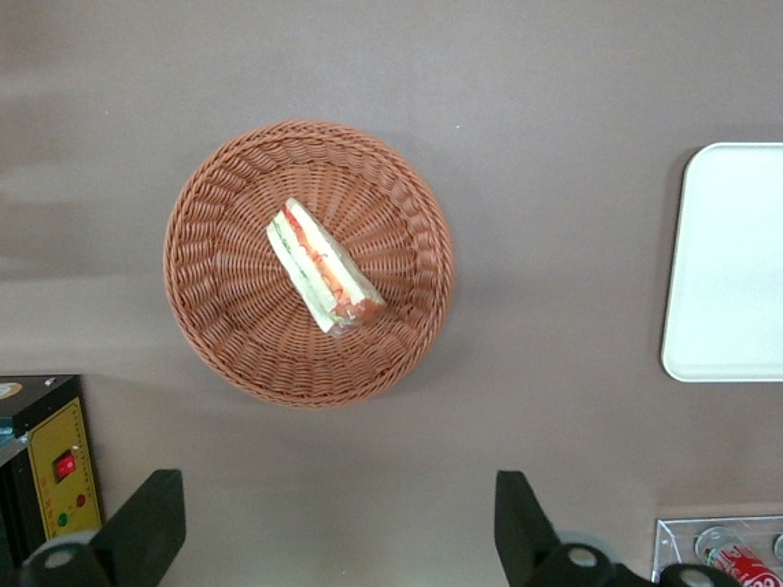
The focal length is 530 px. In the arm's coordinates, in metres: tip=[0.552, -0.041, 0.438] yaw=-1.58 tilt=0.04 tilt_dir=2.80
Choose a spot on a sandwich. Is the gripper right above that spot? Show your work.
Sandwich: pixel (327, 266)
Going straight down, the gripper lands at: (373, 290)
Error right in the image ≈ -0.042 m
Error up in the image ≈ 0.023 m
Image right, in the arm's axes = (cos(yaw), sin(yaw)) = (cos(-1.58), sin(-1.58)) = (-0.009, -1.000)
Image up, in the arm's axes = (-sin(yaw), cos(yaw)) = (1.000, -0.009)
Move = error right × image right + error up × image up = -0.042 × (-0.009, -1.000) + 0.023 × (1.000, -0.009) = (0.023, 0.042) m
Target = tip + move = (0.552, -0.041) + (0.023, 0.042) = (0.575, 0.001) m
Length of the move = √(0.023² + 0.042²) = 0.048 m
Lined up (within 0.02 m)? 0.048 ≥ 0.02, so no
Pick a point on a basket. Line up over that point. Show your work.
Basket: pixel (231, 344)
Going straight down, the gripper lands at: (373, 290)
Error right in the image ≈ -0.159 m
Error up in the image ≈ -0.071 m
Image right, in the arm's axes = (cos(yaw), sin(yaw)) = (cos(-1.58), sin(-1.58)) = (-0.009, -1.000)
Image up, in the arm's axes = (-sin(yaw), cos(yaw)) = (1.000, -0.009)
Move = error right × image right + error up × image up = -0.159 × (-0.009, -1.000) + (-0.071) × (1.000, -0.009) = (-0.070, 0.160) m
Target = tip + move = (0.552, -0.041) + (-0.070, 0.160) = (0.482, 0.119) m
Length of the move = √((-0.070)² + 0.160²) = 0.175 m
Already lined up (within 0.02 m)? 0.175 ≥ 0.02, so no
